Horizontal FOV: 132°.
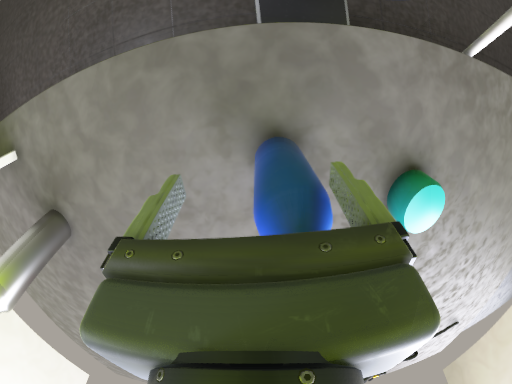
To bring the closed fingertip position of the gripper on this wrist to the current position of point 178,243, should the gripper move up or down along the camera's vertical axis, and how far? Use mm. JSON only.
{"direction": "down", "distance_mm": 28}

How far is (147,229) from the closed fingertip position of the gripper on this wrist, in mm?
86

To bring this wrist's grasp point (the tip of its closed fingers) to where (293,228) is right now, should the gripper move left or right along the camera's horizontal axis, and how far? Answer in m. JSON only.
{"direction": "right", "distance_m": 0.026}

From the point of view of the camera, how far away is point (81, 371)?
1375 millimetres

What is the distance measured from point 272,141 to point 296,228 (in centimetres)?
16.9

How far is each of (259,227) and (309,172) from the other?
6.8cm

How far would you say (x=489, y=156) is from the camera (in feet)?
1.016

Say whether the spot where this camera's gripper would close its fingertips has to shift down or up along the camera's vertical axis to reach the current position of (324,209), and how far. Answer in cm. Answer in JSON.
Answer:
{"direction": "down", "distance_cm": 2.3}

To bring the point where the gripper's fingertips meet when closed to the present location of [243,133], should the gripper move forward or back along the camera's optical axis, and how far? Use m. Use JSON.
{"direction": "forward", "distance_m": 0.148}

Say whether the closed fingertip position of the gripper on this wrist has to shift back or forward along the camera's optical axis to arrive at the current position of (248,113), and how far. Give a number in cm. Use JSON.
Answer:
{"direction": "forward", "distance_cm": 13.5}

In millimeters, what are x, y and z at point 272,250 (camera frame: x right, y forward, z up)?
(5, 71, -19)

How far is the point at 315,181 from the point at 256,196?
52 millimetres

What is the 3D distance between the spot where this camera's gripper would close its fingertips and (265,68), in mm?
190

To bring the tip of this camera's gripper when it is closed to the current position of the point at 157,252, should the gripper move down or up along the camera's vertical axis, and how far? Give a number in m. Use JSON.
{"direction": "down", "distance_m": 0.031}

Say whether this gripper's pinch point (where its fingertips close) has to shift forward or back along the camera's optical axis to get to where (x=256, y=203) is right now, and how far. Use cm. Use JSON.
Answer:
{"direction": "forward", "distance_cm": 2.3}

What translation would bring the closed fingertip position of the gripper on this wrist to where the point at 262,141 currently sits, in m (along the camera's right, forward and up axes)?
(0.010, 0.153, 0.064)

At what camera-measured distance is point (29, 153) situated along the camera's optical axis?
1.023 ft

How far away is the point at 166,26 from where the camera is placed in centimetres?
104.4

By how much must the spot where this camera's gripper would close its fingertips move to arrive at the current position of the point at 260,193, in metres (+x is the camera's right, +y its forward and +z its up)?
(0.004, 0.022, -0.011)

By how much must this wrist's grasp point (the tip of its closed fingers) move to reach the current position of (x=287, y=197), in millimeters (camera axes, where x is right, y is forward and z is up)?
(23, -2, -14)
